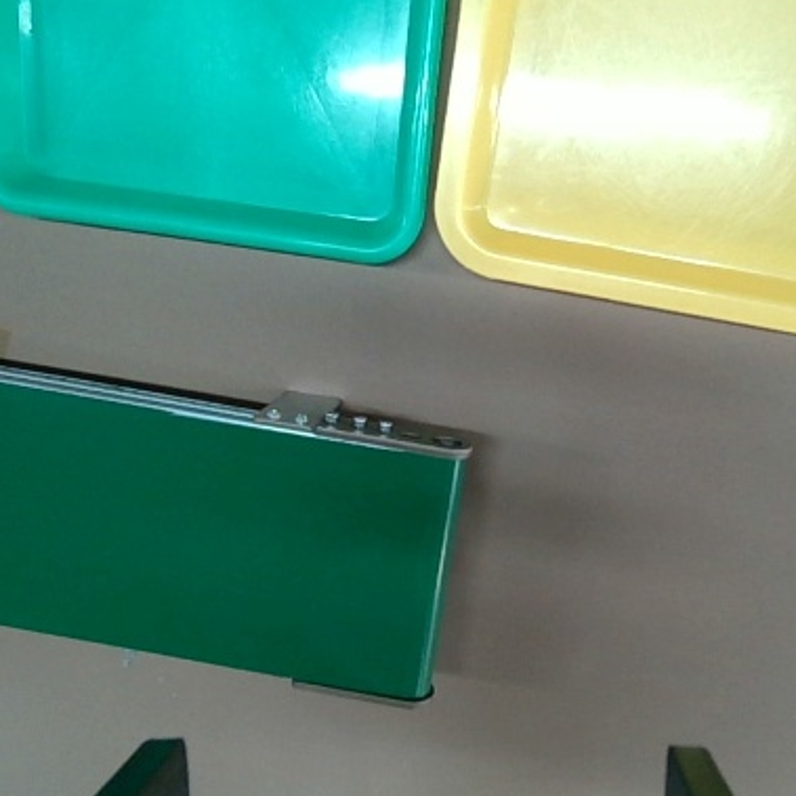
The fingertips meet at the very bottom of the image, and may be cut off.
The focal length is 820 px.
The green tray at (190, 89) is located 41.3 centimeters from the end effector's fingertips.
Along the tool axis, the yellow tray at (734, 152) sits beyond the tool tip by 28.8 centimeters.
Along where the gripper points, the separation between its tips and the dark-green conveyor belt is 29.3 centimeters.
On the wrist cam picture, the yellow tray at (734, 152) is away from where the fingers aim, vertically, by 19.6 centimeters up.
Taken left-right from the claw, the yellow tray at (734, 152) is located 14.4 centimeters right.
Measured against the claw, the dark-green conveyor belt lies left.
